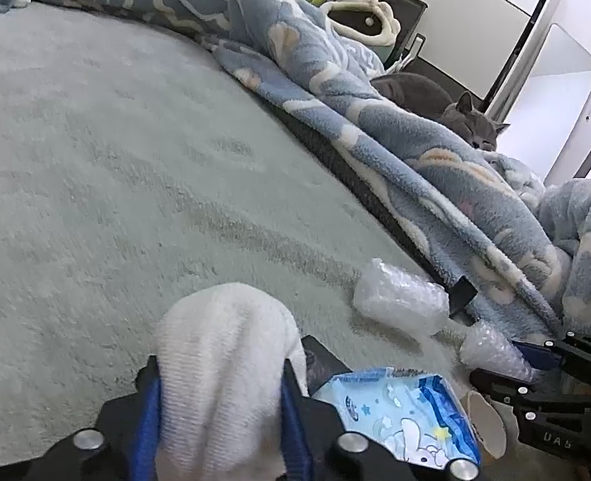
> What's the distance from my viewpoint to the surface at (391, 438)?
13.0 centimeters
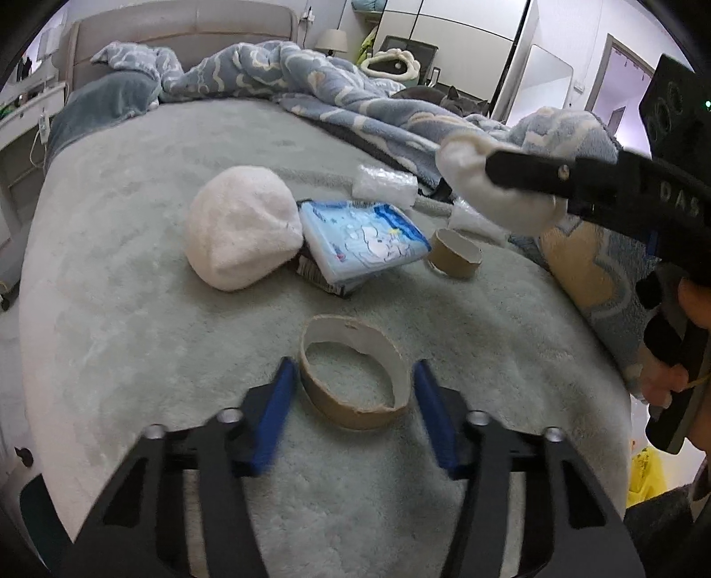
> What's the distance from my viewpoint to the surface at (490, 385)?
13.8 centimeters
